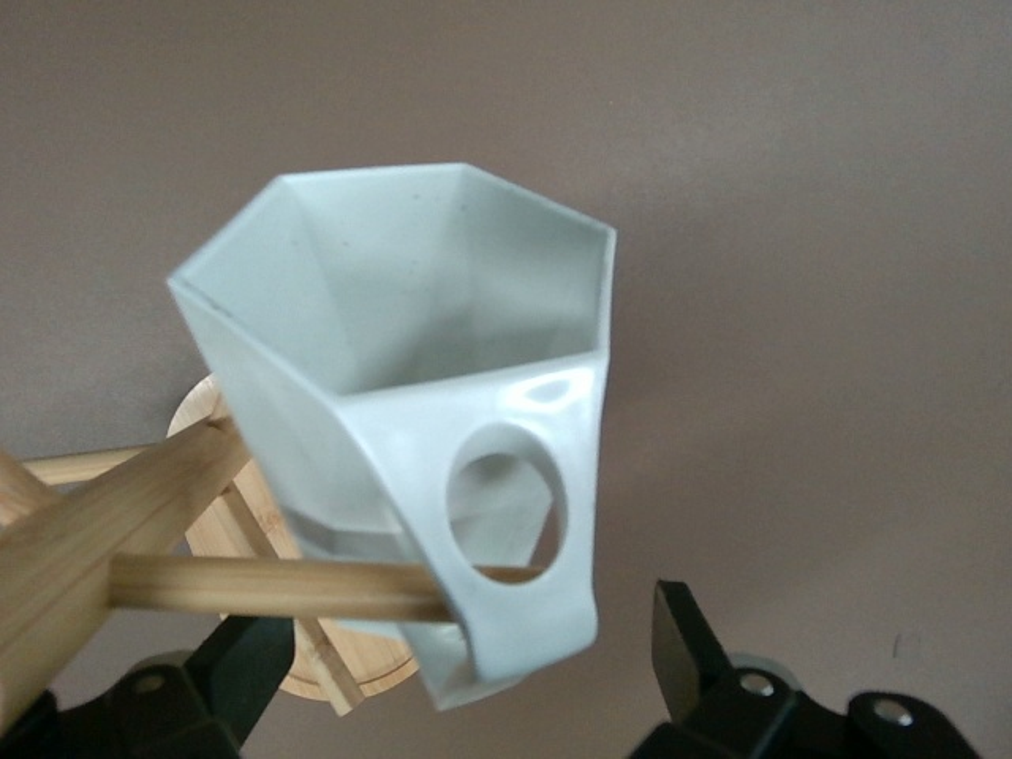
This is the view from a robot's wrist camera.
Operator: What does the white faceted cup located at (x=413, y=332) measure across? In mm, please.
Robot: 79 mm
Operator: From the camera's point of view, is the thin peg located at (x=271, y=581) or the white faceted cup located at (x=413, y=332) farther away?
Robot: The white faceted cup
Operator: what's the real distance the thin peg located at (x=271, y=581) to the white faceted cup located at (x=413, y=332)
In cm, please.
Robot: 9.9 cm
